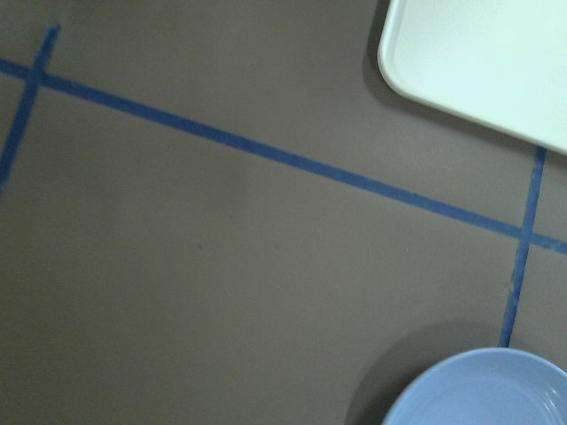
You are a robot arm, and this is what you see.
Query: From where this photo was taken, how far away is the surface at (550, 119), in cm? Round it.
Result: Approximately 35 centimeters.
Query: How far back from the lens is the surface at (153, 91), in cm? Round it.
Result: Approximately 31 centimeters.
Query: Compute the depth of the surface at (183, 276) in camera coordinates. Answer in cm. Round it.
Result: Approximately 30 centimeters.
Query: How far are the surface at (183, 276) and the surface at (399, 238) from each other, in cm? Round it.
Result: Approximately 17 centimeters.
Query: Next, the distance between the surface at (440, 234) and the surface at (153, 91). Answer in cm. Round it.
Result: Approximately 25 centimeters.
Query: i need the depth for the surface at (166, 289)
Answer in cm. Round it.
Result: Approximately 30 centimeters.
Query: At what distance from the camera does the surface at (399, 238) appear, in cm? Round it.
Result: Approximately 33 centimeters.
